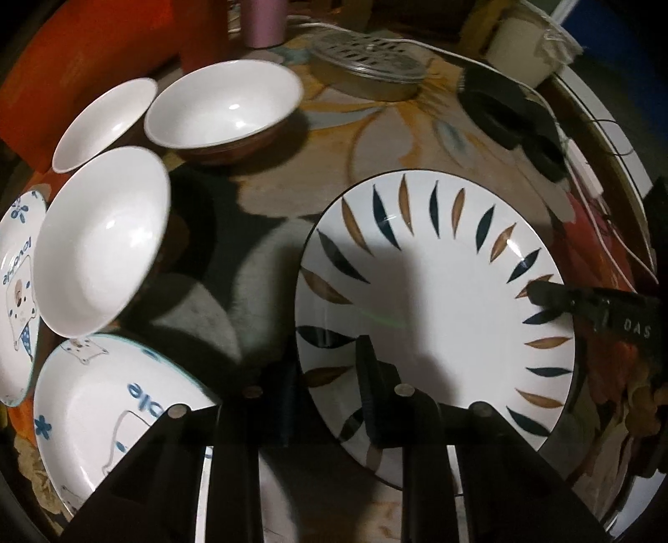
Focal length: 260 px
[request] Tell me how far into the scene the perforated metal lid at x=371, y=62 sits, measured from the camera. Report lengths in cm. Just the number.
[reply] 18.4
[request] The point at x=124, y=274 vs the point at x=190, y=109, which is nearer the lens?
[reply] point at x=124, y=274
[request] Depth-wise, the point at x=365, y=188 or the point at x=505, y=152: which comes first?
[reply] point at x=365, y=188
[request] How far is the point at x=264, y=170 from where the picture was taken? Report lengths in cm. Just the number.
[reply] 16.8
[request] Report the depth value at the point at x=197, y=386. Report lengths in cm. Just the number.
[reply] 9.0
